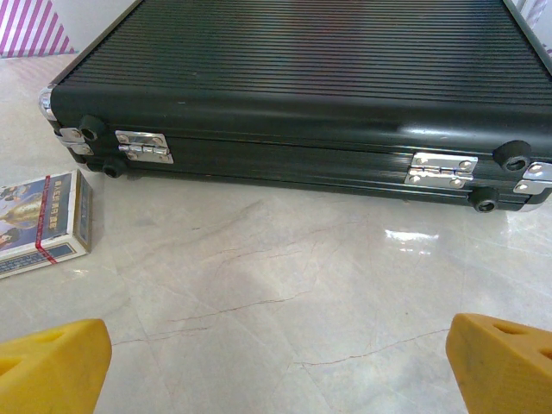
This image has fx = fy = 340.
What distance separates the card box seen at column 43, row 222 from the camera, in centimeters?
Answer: The card box seen at column 43, row 222 sits about 19.3 cm away.
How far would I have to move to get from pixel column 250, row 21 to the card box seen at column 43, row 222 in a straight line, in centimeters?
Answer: Around 19.1 cm.
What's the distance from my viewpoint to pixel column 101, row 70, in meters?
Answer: It's roughly 0.207 m from the lens.
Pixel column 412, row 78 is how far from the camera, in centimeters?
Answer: Approximately 18.7 cm.
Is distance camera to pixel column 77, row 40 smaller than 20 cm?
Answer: No
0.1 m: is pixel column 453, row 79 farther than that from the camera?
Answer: Yes
